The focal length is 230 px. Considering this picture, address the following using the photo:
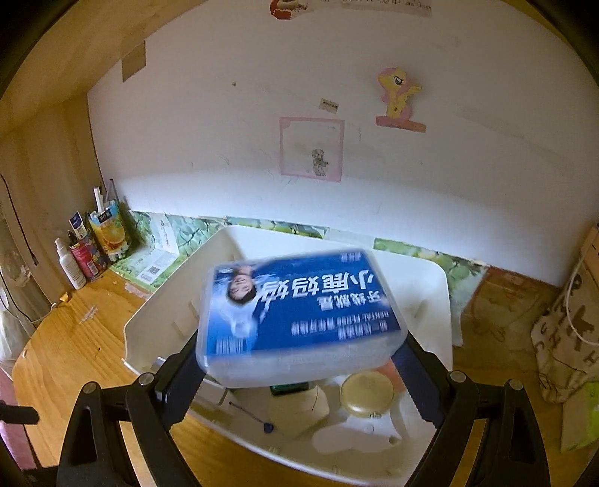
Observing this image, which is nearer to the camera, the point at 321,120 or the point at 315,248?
the point at 321,120

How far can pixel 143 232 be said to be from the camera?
45.0 cm

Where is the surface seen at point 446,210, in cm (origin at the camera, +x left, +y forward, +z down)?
(-15.6, 21.2, -5.9)

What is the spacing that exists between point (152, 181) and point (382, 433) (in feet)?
1.67

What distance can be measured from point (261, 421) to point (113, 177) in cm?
57.2

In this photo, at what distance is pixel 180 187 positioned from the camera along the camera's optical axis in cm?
32.6

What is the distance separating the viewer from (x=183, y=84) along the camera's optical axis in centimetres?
21.1

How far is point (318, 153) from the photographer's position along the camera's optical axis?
0.23 meters

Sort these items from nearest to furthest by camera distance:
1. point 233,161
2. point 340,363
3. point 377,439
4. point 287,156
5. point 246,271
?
point 340,363
point 246,271
point 377,439
point 287,156
point 233,161

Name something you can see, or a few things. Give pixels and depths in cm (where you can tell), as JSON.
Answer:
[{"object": "white bin", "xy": [157, 318], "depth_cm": 23.2}, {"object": "patterned bag", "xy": [562, 330]}, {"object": "blue label", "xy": [300, 315], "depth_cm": 9.0}]

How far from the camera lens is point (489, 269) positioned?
0.22 metres

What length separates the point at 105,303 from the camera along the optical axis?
32.8 cm

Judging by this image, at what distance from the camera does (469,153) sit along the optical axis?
0.17 metres

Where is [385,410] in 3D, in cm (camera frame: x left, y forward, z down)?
(-7.6, 17.3, 13.5)

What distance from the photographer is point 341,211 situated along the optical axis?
263mm

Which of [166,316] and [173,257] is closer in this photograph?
[166,316]

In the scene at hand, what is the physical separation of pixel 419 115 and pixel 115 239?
0.60m

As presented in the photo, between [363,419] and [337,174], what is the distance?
0.26 meters
